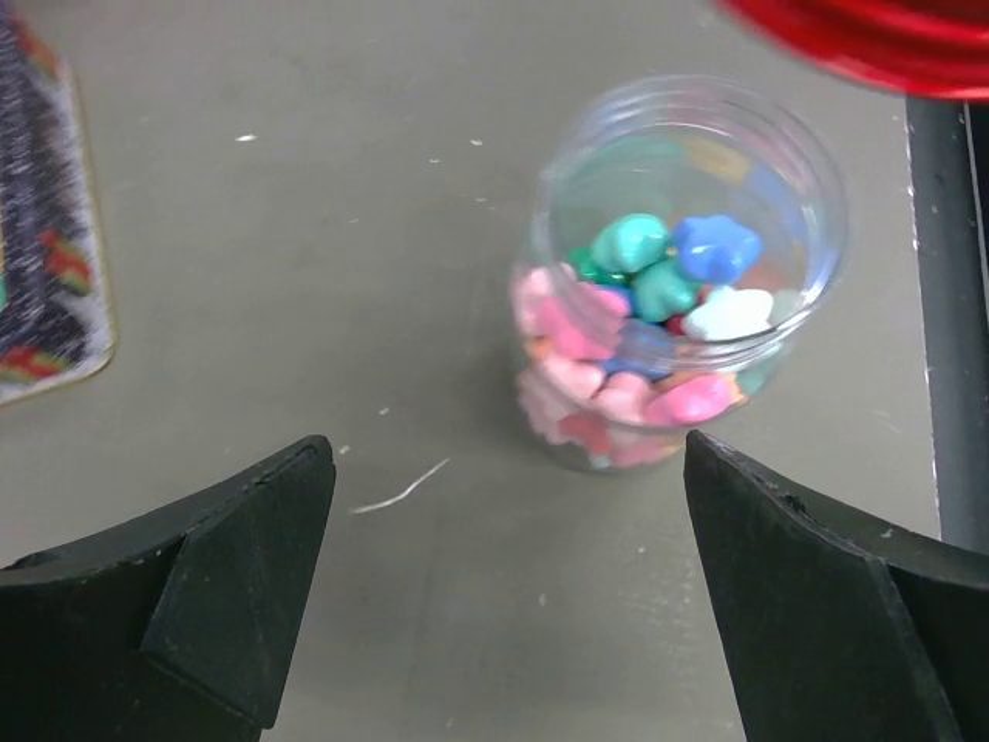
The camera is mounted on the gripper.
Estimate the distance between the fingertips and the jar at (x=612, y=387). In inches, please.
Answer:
1.5 inches
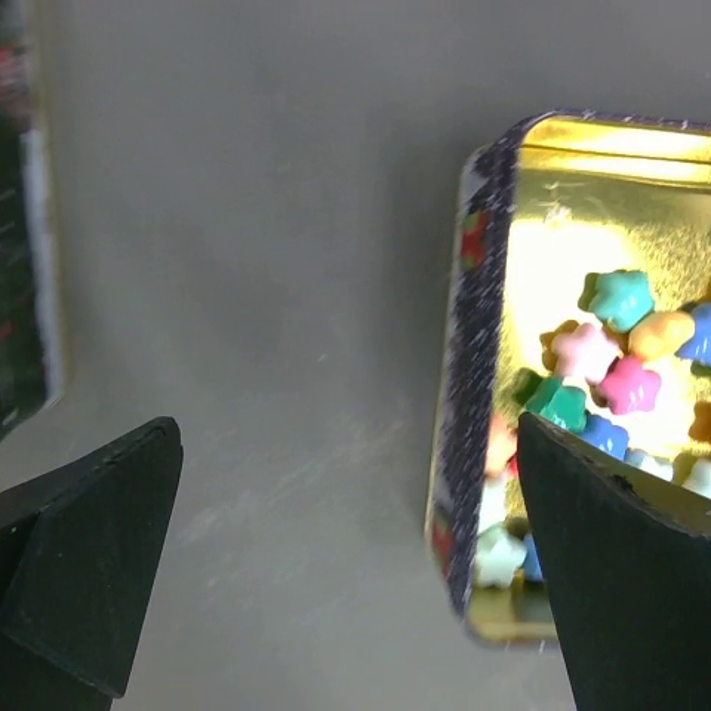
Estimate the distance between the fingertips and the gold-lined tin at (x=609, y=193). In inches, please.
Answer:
5.7 inches
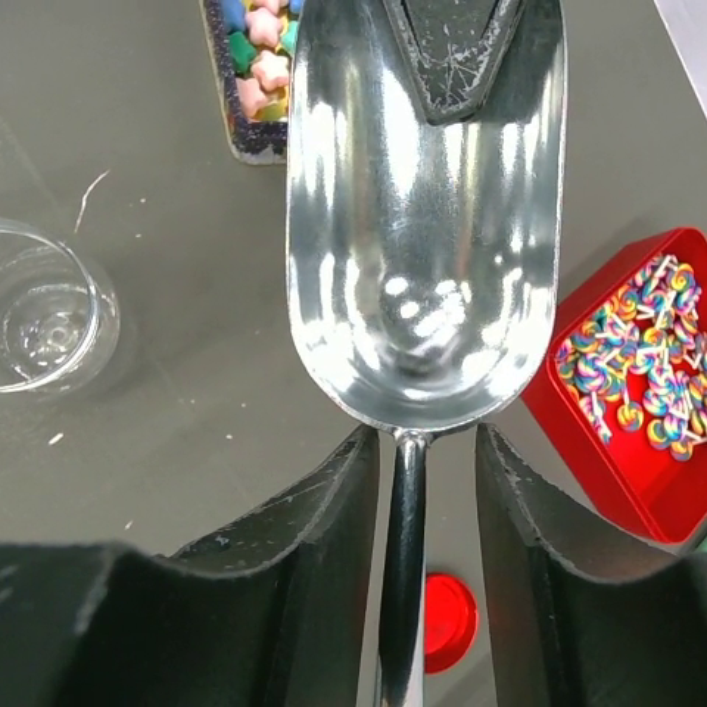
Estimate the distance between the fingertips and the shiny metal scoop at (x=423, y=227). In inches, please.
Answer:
2.1 inches
